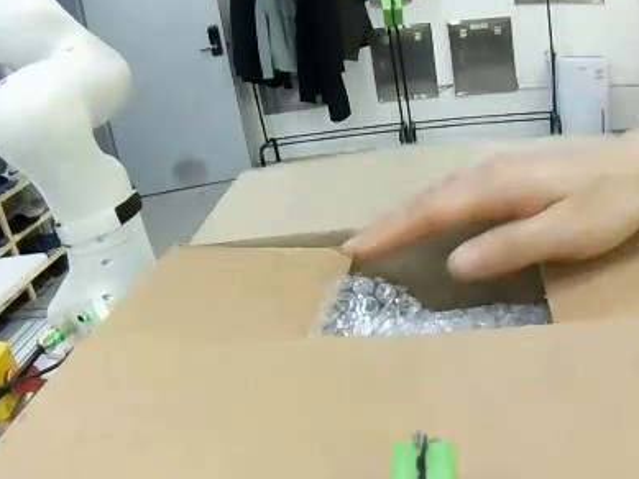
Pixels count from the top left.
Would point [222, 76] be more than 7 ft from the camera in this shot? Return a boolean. True
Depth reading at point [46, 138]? 2.0 ft.
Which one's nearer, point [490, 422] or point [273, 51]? Point [490, 422].
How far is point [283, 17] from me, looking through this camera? 12.1 ft.
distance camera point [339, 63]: 12.2 ft.
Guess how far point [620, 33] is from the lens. 11.3 ft.
